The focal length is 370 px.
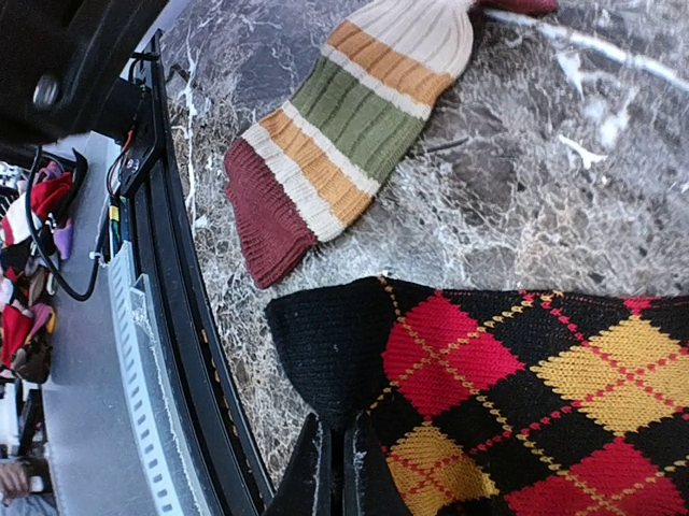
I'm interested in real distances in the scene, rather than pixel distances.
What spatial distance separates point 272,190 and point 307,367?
0.092 meters

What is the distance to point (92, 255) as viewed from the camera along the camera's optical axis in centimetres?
32.2

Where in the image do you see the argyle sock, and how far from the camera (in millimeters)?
(517, 376), 95 millimeters

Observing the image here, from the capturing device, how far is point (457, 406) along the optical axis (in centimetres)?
10.2

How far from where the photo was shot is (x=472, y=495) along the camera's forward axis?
0.307ft

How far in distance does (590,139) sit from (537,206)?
3.1 cm

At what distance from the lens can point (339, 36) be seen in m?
0.161

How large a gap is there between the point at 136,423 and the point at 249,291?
153 millimetres

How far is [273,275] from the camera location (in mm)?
161

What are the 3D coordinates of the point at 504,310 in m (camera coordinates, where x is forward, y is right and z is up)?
(0.102, 0.050, -0.016)

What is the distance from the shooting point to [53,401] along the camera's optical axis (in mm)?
399

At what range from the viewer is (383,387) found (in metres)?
0.105

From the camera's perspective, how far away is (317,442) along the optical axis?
82mm

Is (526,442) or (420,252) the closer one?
(526,442)

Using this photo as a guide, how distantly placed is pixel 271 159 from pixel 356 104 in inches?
1.92

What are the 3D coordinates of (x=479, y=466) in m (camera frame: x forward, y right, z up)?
(0.095, 0.044, -0.064)

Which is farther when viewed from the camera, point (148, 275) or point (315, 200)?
point (148, 275)

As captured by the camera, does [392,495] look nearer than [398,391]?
Yes
